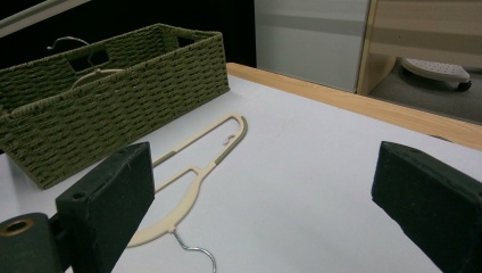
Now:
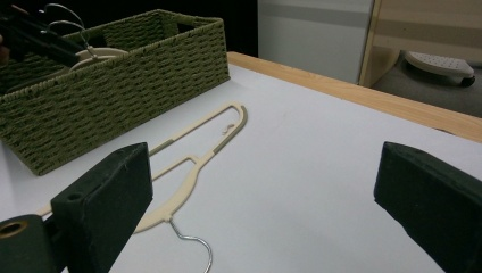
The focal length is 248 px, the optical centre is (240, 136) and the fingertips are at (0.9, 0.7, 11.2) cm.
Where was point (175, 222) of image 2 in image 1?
[179, 233]
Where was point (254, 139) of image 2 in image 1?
[254, 149]
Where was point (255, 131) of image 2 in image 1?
[255, 141]
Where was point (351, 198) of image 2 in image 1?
[351, 205]
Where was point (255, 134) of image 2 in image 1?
[255, 144]
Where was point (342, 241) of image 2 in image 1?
[343, 247]
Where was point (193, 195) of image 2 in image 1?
[196, 205]
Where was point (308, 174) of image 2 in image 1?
[308, 183]
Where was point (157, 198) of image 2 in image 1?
[160, 210]
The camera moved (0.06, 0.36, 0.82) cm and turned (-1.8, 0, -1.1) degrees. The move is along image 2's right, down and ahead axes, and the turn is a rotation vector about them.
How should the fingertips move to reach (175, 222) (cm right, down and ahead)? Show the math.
Same point in image 1: (179, 233)
Lens distortion: small
Without the rotation = (179, 233) rotated by (1.8, 0, 1.1) degrees = (178, 223)
Shift in x = 178 − 175 = 3 px, too small to triangulate
Estimated depth ≈ 27.1 cm
Right of the camera = (x − centre x) × depth / focal length = (175 − 240) × 27.1 / 248 = -7.1 cm
Down from the camera = (y − centre y) × depth / focal length = (222 − 136) × 27.1 / 248 = 9.4 cm
Offset = (right, down, depth) − fingertips = (-7.1, 9.4, 27.1) − (0.9, 0.7, 11.2) = (-8.0, 8.7, 15.9) cm
Would the fingertips close on that exact spot? no
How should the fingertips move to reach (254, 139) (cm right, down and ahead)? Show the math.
Same point in image 1: (254, 149)
Lens distortion: small
Without the rotation = (254, 149) rotated by (1.8, 0, 1.1) degrees = (254, 141)
Shift in y = 141 − 139 = 2 px, too small to triangulate
Estimated depth ≈ 36.7 cm
Right of the camera = (x − centre x) × depth / focal length = (254 − 240) × 36.7 / 248 = 2.1 cm
Down from the camera = (y − centre y) × depth / focal length = (139 − 136) × 36.7 / 248 = 0.4 cm
Offset = (right, down, depth) − fingertips = (2.1, 0.4, 36.7) − (0.9, 0.7, 11.2) = (1.2, -0.3, 25.5) cm
Would the fingertips close on that exact spot? no
